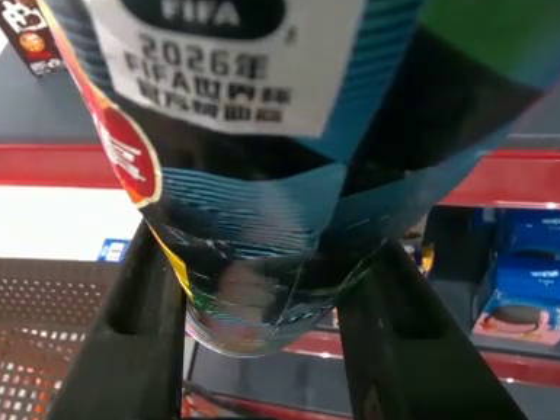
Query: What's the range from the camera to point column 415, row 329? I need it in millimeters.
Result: About 86 mm
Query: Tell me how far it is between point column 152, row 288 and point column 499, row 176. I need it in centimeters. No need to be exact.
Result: About 28 cm
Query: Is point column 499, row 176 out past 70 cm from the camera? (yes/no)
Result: No
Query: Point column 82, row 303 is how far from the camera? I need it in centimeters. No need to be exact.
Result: About 38 cm
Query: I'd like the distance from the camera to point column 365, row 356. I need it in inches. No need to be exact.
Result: About 3 in
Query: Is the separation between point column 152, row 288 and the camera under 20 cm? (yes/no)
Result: Yes
